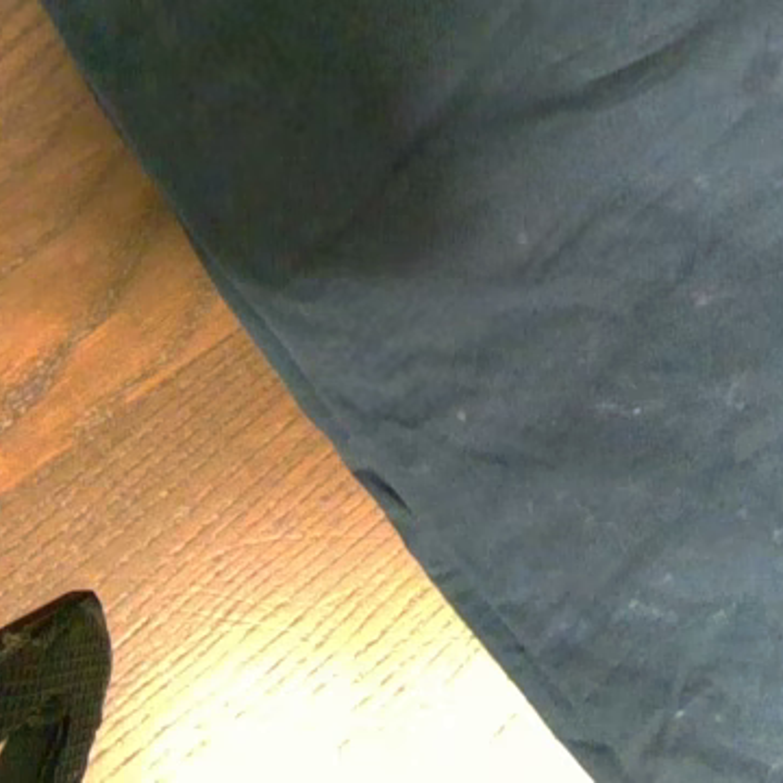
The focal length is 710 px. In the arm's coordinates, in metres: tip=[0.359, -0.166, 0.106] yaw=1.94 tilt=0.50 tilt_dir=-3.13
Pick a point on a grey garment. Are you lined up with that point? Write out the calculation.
Grey garment: at (679, 268)
Going straight down, the gripper lands at: (376, 524)
Gap right in the picture ≈ 0.087 m
Gap up in the picture ≈ 0.076 m
Picture right, in the arm's axes = (cos(yaw), sin(yaw)) = (cos(1.94), sin(1.94)) = (-0.361, 0.933)
Picture up, in the arm's axes = (-sin(yaw), cos(yaw)) = (-0.933, -0.361)
Move = gap right × picture right + gap up × picture up = 0.087 × (-0.361, 0.933) + 0.076 × (-0.933, -0.361) = (-0.102, 0.054) m
New position = tip + move = (0.359, -0.166) + (-0.102, 0.054) = (0.257, -0.112) m
Length of the move = √((-0.102)² + 0.054²) = 0.115 m
Lined up (within 0.02 m)? 0.115 ≥ 0.02, so no
